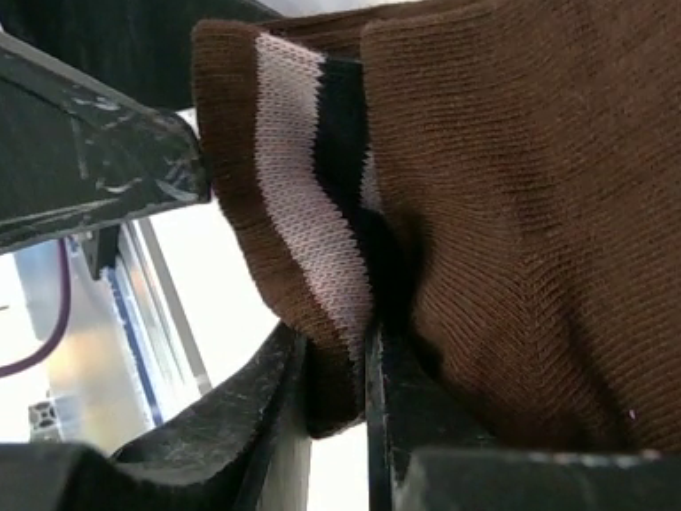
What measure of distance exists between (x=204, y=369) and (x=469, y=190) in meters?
0.195

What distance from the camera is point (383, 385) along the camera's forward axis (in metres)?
0.098

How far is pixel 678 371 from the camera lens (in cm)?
8.4

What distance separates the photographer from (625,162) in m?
0.087

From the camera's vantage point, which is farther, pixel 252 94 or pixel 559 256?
pixel 252 94

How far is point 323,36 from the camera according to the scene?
0.406 ft

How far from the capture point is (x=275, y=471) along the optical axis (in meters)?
0.066

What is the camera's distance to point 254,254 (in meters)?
0.125

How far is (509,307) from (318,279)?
0.113 ft

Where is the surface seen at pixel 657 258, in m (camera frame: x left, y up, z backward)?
(-0.039, 0.000, -0.085)

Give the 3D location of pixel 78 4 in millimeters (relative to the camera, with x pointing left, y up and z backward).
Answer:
(63, 60, -167)

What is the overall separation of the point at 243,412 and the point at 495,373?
39 mm

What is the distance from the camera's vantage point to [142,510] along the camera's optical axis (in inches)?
1.63

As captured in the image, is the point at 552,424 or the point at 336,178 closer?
the point at 552,424

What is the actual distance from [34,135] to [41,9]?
3.09 inches

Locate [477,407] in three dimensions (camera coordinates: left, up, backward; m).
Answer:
(-0.021, -0.023, -0.107)

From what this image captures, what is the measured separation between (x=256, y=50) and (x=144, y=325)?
0.849 ft

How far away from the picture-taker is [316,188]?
12.4cm

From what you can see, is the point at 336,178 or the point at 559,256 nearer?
the point at 559,256

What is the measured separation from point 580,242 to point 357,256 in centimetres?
4.2

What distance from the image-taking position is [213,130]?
0.122 metres
